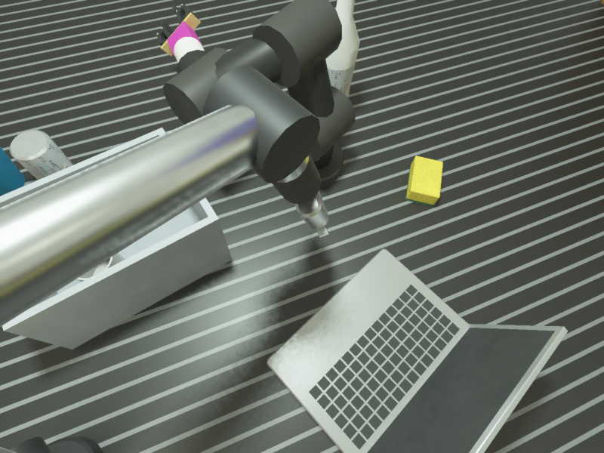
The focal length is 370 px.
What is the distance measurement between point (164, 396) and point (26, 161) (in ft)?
1.518

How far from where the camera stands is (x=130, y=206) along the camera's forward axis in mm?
234

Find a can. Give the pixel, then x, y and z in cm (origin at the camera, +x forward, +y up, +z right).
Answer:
(38, 154), at (64.0, 12.4, -45.4)

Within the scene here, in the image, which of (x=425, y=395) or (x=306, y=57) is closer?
(x=306, y=57)

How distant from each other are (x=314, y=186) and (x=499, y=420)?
0.348m

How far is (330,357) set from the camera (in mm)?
621

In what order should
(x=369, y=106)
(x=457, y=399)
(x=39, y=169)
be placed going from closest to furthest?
(x=457, y=399) → (x=39, y=169) → (x=369, y=106)

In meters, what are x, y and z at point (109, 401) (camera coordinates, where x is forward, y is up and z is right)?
(0.587, -0.277, -0.304)

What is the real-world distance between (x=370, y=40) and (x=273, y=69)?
0.551m

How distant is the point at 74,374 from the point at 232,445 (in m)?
0.282

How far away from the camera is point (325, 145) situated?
0.649 metres

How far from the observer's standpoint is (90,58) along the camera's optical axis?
0.910 metres

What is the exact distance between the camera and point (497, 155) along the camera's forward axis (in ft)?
2.757

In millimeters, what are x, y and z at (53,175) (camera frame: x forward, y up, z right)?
(566, 78, -379)

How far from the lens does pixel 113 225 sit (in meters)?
0.227

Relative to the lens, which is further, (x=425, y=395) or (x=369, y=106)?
(x=369, y=106)

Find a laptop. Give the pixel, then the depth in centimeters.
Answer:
[408, 367], 62.0 centimeters

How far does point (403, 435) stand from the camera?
53.0 cm

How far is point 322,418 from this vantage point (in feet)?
1.906

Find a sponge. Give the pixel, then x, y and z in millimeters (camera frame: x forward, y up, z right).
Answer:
(424, 181), at (753, 91, 249)
